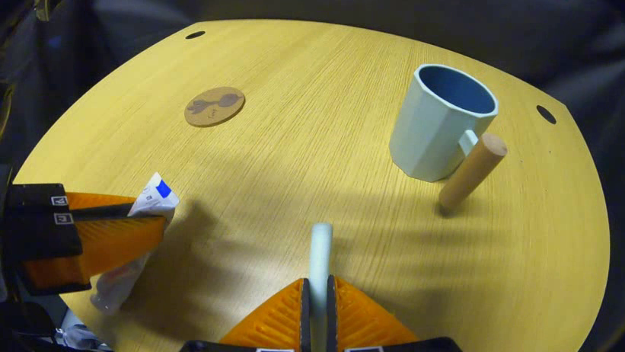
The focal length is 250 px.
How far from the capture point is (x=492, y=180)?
22.3 centimetres

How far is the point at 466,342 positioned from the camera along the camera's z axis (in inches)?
4.95

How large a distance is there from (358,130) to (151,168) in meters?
0.243

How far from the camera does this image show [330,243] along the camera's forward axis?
143mm

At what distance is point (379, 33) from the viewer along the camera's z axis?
0.464m

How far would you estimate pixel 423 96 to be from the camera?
16.3 centimetres

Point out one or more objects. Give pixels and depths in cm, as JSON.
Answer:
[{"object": "toothpaste tube", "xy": [153, 198], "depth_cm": 14.5}, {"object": "pale blue cup", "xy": [438, 123], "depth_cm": 16.2}, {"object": "wooden stick handle", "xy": [473, 171], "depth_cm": 14.3}, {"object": "coaster", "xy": [215, 107], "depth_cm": 29.3}, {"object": "pale toothbrush", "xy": [320, 248], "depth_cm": 14.0}]

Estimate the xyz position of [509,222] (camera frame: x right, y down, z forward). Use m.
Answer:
(0.209, 0.054, 0.191)

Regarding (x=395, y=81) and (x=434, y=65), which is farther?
(x=395, y=81)

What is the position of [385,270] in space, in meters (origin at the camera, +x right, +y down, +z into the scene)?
(0.058, 0.085, 0.173)

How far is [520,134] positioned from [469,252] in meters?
0.259

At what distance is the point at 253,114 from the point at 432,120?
0.205m

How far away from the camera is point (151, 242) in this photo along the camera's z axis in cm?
13.0

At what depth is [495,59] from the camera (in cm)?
40.5

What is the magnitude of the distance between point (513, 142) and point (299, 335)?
1.222 ft

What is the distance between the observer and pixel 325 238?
0.142 metres

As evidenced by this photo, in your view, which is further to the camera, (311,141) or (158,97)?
(158,97)

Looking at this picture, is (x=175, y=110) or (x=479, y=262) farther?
(x=175, y=110)
